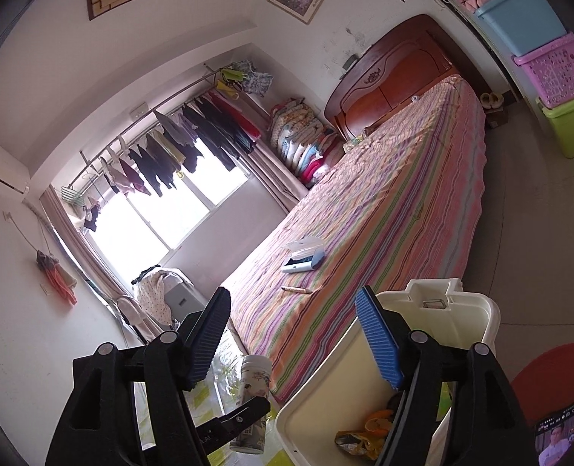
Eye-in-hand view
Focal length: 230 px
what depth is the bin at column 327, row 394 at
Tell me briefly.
Its depth is about 22cm.
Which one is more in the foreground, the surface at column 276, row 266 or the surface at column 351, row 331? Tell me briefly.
The nearer one is the surface at column 351, row 331.
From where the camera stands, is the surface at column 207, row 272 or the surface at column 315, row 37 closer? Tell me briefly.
That would be the surface at column 315, row 37.
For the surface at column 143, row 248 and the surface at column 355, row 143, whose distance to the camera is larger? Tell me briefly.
The surface at column 143, row 248, I'd say.
